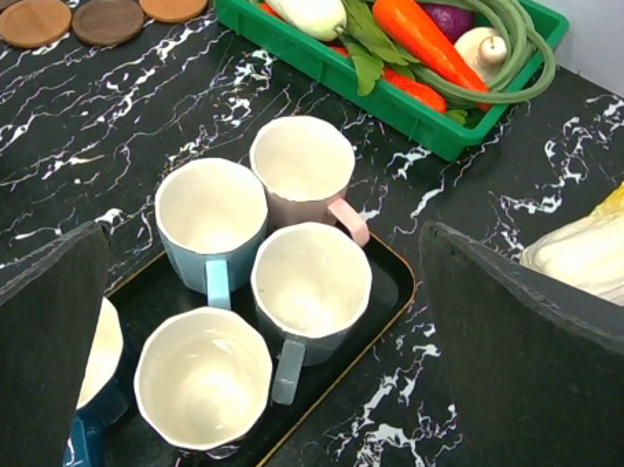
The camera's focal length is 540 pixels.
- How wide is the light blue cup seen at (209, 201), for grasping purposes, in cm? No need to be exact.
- 8 cm
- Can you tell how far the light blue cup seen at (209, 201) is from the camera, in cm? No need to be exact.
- 42 cm
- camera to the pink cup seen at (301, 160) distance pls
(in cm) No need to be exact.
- 45 cm
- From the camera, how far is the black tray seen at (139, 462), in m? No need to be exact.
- 0.40 m
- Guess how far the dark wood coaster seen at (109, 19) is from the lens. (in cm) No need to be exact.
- 68 cm
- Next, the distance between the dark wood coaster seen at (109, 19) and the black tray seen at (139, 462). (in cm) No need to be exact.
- 50 cm
